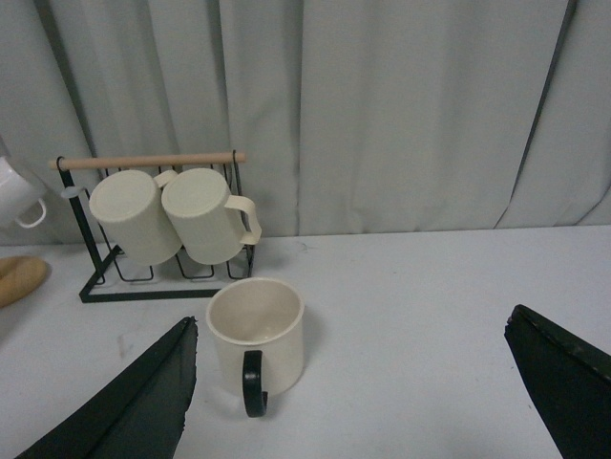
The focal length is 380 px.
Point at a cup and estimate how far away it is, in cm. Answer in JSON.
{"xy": [255, 329], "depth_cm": 44.0}
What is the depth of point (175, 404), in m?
0.086
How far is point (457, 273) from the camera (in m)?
0.546
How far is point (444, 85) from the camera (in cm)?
49.1
